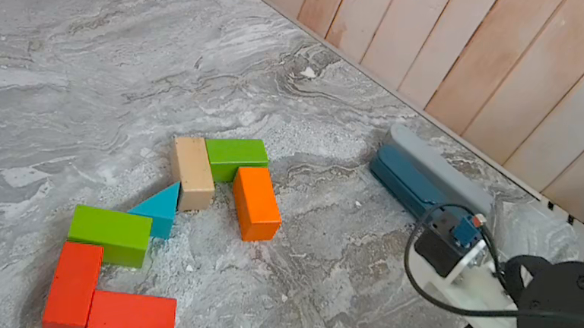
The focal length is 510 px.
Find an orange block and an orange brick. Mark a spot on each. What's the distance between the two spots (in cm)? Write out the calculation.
Orange block: pixel (257, 209), depth ≈ 46.4 cm
Orange brick: pixel (130, 320), depth ≈ 36.5 cm
Difference in the image plane ≈ 10.3 cm
Depth difference = 46.4 - 36.5 = 9.9 cm
Distance = √(difference in the image plane² + depth difference²) = √(10.3² + 9.9²) = 14.3 cm
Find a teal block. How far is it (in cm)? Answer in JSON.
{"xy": [160, 206], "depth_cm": 43.2}
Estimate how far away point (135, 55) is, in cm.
58.0
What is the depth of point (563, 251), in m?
0.61
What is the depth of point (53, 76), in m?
0.52
